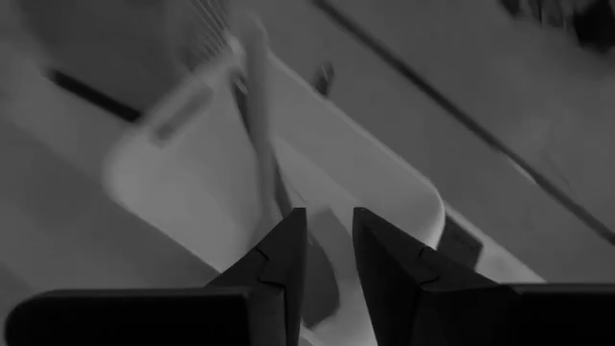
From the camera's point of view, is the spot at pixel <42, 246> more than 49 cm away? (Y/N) N
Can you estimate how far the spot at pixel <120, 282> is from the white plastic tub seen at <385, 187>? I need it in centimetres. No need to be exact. 21 cm
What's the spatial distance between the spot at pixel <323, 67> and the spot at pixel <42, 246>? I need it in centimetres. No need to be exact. 137 cm
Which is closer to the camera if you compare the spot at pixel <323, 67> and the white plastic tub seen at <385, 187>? the white plastic tub seen at <385, 187>
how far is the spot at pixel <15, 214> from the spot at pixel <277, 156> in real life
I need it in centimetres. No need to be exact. 19 cm
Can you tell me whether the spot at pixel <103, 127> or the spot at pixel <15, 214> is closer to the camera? the spot at pixel <15, 214>
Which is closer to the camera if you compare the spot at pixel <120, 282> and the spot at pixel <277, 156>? the spot at pixel <120, 282>
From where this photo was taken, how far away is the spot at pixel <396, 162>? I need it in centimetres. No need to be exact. 23 cm
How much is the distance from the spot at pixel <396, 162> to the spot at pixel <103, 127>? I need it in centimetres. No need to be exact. 23 cm
